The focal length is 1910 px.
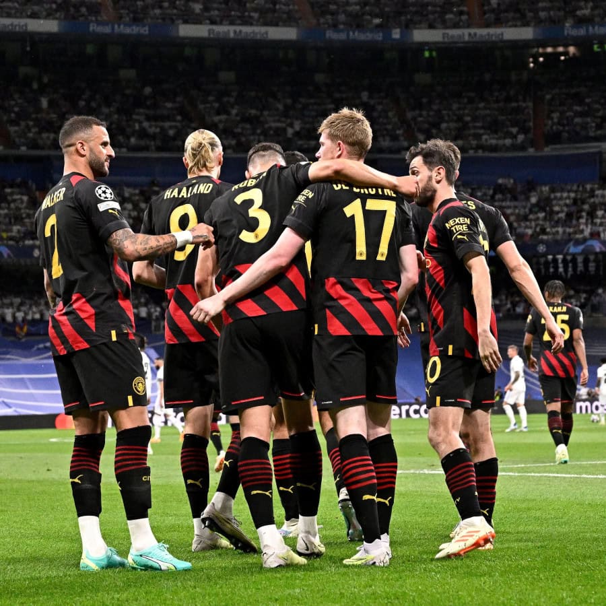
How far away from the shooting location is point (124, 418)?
1096 centimetres

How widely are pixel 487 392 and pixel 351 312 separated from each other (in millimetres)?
2047

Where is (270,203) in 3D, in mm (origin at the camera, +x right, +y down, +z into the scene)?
(-196, -599, 11469)

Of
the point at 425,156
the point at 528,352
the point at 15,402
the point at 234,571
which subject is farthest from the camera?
the point at 15,402

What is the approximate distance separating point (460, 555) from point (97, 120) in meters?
3.58

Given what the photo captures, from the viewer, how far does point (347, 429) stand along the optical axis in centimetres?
1061

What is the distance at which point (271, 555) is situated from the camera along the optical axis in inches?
406

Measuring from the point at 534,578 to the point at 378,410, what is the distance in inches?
84.1

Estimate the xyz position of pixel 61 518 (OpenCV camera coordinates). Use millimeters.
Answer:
(-2090, 1868, 16578)

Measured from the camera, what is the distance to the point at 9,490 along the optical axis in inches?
866

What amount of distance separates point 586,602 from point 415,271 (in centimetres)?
392

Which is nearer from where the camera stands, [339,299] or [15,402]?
[339,299]

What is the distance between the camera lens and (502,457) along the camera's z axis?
1161 inches

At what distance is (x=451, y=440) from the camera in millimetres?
11695

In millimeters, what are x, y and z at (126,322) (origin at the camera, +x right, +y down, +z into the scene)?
(-1029, 112, 11187)

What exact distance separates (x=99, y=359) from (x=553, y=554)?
9.34 ft

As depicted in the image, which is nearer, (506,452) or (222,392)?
(222,392)

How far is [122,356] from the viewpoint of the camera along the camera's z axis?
10937 millimetres

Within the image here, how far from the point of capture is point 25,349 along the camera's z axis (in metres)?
75.2

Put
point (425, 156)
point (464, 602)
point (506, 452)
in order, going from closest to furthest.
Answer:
1. point (464, 602)
2. point (425, 156)
3. point (506, 452)

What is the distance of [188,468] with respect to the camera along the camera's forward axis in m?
13.1

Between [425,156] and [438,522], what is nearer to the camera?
[425,156]

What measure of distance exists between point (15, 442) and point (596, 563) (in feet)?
118
